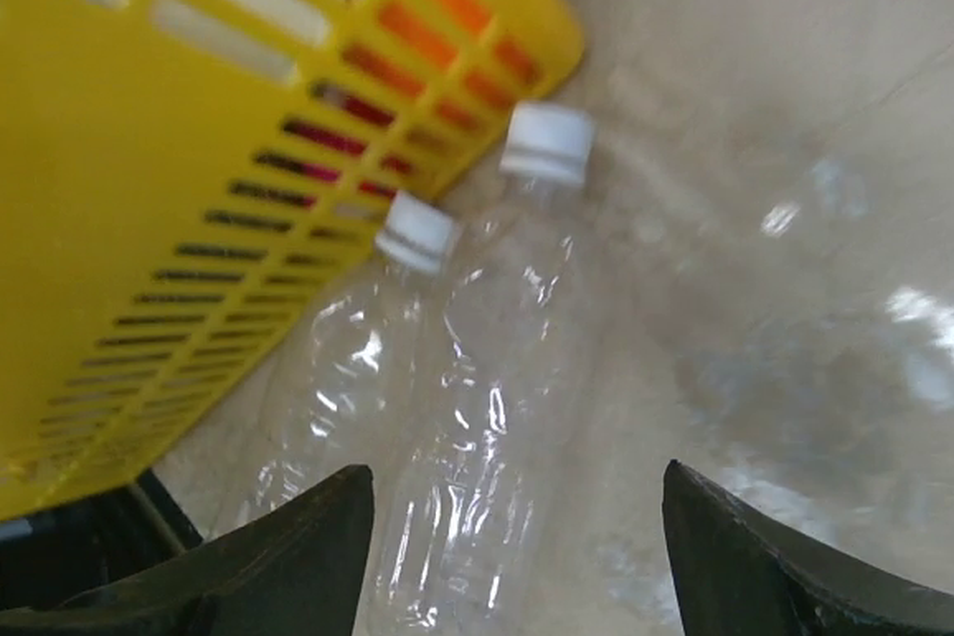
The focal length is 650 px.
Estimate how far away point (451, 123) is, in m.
0.239
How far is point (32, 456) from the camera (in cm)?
30.2
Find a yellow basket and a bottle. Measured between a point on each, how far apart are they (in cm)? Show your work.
Yellow basket: at (198, 152), depth ≈ 18.2 cm
Bottle: at (505, 379), depth ≈ 25.5 cm
Offset in the image plane ≈ 10.6 cm
Depth offset = 25.5 − 18.2 = 7.3 cm
Total distance = √(offset in the image plane² + depth offset²) = √(10.6² + 7.3²) = 12.9 cm
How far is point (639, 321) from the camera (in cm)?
25.5
